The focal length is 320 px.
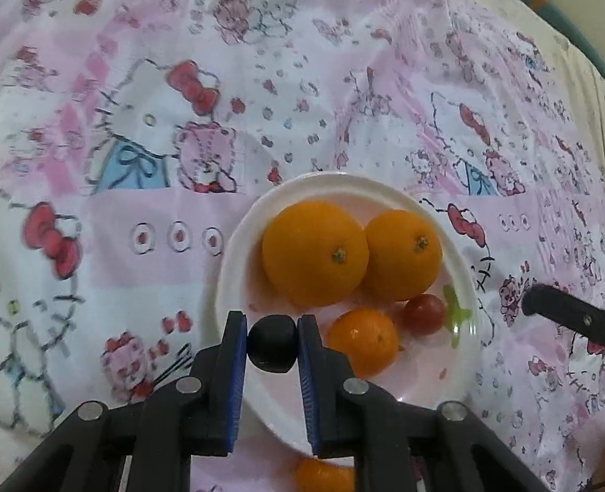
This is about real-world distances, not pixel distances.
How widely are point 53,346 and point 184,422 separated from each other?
11.7 centimetres

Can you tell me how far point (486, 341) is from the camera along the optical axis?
241 mm

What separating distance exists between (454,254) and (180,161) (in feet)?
0.72

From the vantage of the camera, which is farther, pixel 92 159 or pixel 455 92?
pixel 455 92

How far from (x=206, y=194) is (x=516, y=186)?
337 millimetres

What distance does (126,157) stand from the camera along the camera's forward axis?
182 millimetres

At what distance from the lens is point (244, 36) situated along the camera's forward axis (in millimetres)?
273

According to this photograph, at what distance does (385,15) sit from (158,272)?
0.41m

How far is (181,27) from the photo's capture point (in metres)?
0.25

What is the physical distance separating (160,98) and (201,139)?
0.05 m

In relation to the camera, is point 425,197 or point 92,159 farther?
point 425,197

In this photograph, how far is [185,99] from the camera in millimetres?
215

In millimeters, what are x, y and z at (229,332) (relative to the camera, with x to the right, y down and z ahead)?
(-24, 29, 105)

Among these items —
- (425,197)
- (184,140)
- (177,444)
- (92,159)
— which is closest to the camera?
(177,444)

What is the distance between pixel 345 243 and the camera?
0.578ft

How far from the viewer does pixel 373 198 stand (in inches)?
9.55

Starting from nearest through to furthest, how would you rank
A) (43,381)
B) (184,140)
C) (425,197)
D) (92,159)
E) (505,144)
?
(43,381), (92,159), (184,140), (425,197), (505,144)

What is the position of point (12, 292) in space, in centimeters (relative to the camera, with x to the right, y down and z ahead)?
(-15.2, 2.6, 12.0)

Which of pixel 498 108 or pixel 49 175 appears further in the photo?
pixel 498 108

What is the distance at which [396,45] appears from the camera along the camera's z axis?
32.6cm

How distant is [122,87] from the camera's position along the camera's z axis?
20.0cm

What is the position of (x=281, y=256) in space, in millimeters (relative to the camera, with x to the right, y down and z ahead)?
(-11, 6, 177)

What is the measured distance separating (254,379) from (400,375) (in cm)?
11.3
